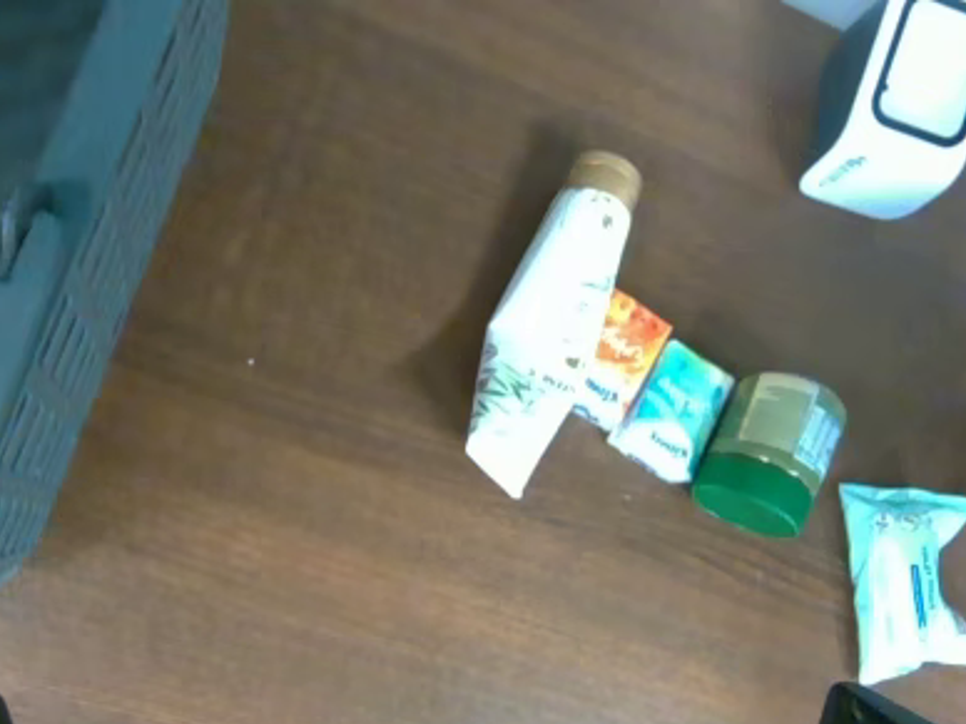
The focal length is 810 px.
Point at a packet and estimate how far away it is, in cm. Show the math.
Position in the image: (905, 521)
Opposite edges: (909, 489), (927, 660)
Apparent size = √((927 - 909)² + (660 - 489)²) = 172 px
Actual size ≈ 11.3 cm
Distance = focal length × actual size / apparent size = 810 × 11.3 / 172 = 53.2 cm
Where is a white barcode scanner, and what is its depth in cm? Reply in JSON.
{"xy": [914, 60], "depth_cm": 50.6}
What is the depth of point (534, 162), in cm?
52.6
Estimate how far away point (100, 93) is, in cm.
20.5
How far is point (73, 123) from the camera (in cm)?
20.2
